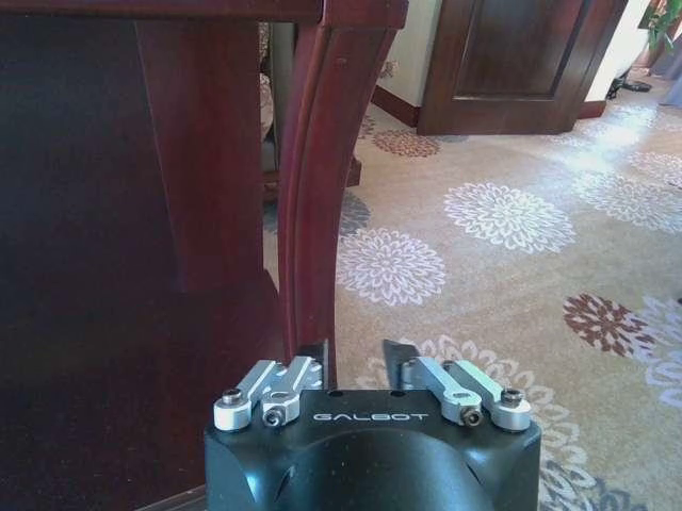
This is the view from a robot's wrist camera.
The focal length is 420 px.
Could you estimate how much farther pixel (569, 20) is from the camera than pixel (218, 268) (inches)? Just the number.
35.1
How far is pixel (195, 95) from where the picture was taken (inches)? Just the number.
25.9
From this vantage point, how far off is pixel (269, 125) (inches)? Just the number.
38.5
